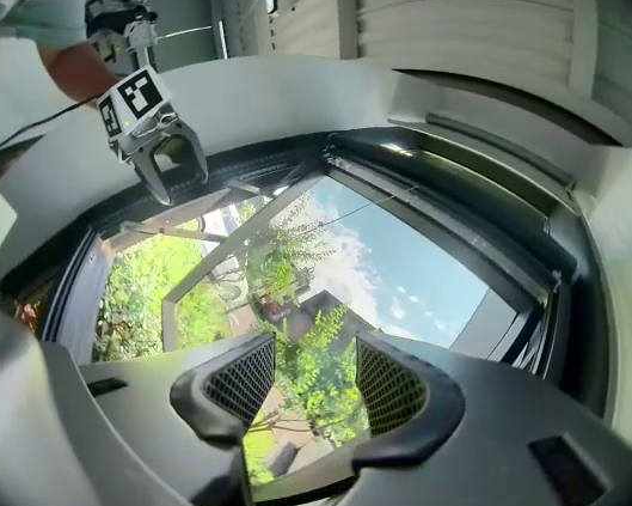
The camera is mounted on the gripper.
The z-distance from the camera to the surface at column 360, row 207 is 47.9 centimeters.
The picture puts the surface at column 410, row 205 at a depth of 38.5 centimeters.
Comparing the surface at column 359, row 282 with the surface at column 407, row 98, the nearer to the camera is the surface at column 359, row 282.
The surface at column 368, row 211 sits 46.3 centimeters from the camera.
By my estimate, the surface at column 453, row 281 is 30.7 centimeters from the camera.
